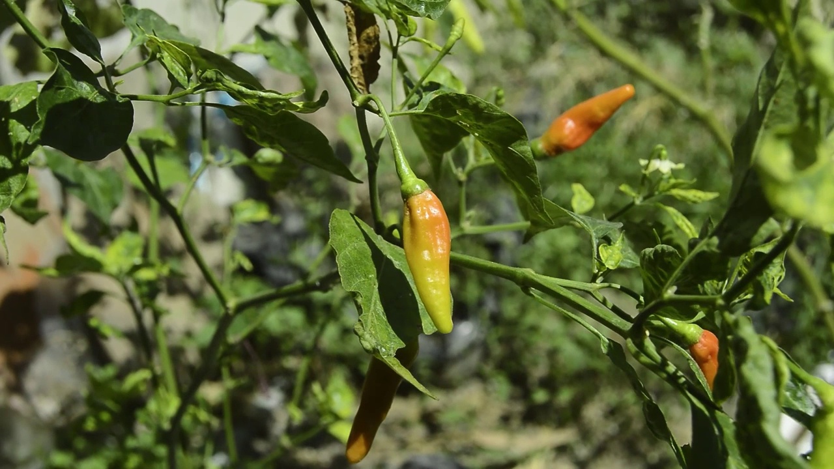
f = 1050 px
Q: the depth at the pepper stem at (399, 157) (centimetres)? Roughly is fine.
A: 29cm.
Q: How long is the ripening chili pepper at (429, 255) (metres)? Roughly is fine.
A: 0.04m.
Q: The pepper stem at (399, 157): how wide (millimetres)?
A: 3mm.
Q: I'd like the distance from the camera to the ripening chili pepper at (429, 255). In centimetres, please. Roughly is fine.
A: 28cm.
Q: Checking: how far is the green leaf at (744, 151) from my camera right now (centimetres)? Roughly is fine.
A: 25cm.
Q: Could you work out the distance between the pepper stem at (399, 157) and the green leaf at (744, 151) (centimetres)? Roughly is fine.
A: 9cm.
